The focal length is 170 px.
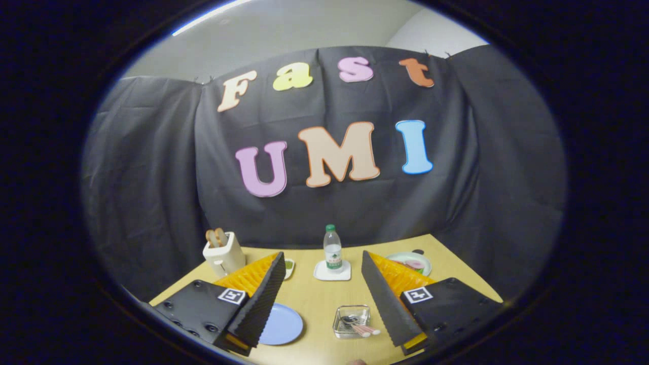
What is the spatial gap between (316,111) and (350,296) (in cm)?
90.8

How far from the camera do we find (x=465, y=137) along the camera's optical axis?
0.614 metres

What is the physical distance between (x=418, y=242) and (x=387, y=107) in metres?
0.777

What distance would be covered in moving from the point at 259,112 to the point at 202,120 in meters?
0.475

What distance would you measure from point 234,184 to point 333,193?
547 millimetres

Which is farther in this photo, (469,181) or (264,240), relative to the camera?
(264,240)

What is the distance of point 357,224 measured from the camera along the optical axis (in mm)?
814

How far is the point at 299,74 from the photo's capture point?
0.726 metres

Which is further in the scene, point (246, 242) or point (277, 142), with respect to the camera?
point (246, 242)

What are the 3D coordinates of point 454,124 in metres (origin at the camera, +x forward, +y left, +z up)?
(0.618, -0.664, 0.386)

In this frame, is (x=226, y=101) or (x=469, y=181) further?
(x=226, y=101)

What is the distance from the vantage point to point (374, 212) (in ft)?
2.605

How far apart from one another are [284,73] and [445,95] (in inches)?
37.56

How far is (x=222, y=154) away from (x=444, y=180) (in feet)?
3.983

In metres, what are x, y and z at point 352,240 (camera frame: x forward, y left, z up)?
(0.832, -0.129, -0.312)

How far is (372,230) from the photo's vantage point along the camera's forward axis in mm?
812

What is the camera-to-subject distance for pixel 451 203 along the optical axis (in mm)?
700

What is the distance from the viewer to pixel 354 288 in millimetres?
468

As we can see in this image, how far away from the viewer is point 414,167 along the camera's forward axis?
28.27 inches

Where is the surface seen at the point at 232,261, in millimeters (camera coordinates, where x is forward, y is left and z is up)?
(499, 364, -316)

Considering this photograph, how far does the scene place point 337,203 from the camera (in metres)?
0.804
